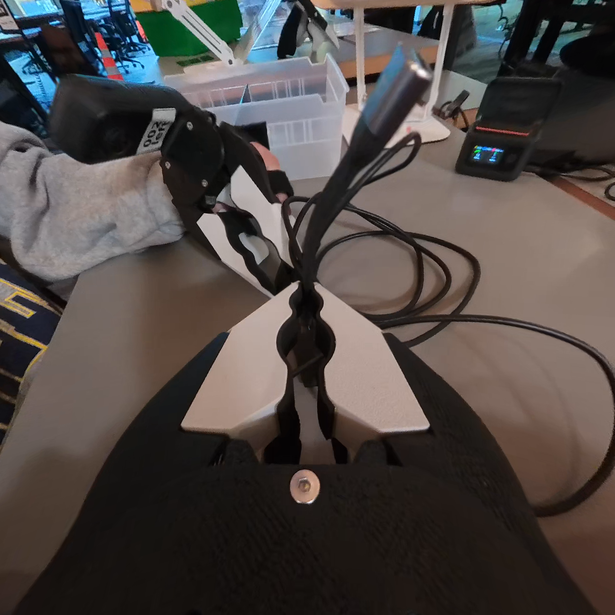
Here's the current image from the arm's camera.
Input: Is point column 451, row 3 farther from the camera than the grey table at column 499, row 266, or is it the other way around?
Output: point column 451, row 3
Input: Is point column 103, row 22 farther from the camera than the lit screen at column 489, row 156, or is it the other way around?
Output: point column 103, row 22
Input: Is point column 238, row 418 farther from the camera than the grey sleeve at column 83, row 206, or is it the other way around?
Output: the grey sleeve at column 83, row 206
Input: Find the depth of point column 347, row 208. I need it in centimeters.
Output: around 31 centimeters
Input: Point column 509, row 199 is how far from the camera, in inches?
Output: around 12 inches
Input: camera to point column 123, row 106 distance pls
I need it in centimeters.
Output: around 16 centimeters
